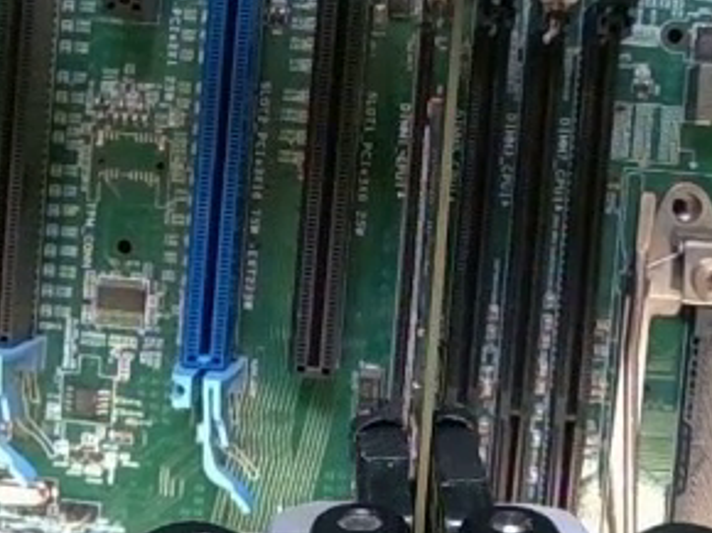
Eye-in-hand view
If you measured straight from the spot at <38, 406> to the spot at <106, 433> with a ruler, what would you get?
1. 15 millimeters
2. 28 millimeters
1
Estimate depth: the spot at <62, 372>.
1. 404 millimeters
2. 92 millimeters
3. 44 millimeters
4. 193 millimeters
4
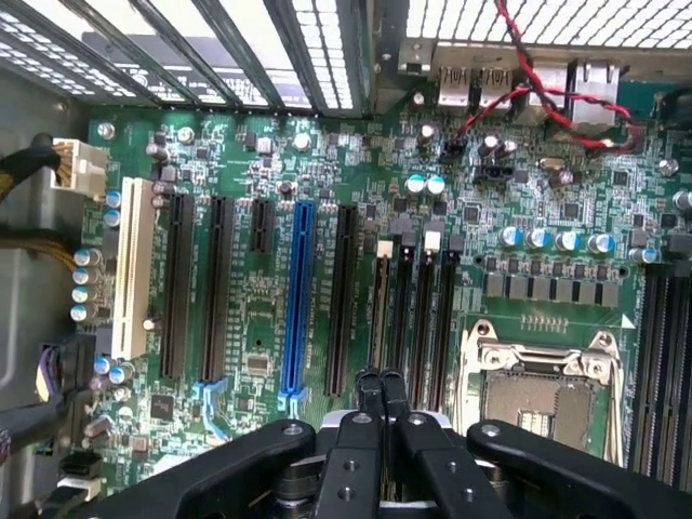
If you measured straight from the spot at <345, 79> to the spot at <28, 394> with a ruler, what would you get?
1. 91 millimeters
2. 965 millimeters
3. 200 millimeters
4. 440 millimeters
3
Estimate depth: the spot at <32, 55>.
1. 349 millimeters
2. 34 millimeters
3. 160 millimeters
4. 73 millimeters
3
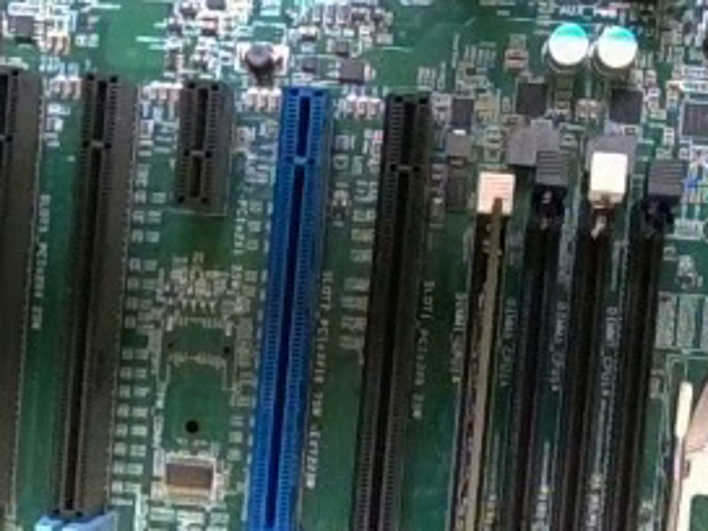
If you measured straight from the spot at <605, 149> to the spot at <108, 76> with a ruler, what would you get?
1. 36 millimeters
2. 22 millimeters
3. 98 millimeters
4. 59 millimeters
3
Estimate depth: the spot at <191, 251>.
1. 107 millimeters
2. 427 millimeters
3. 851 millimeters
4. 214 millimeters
4
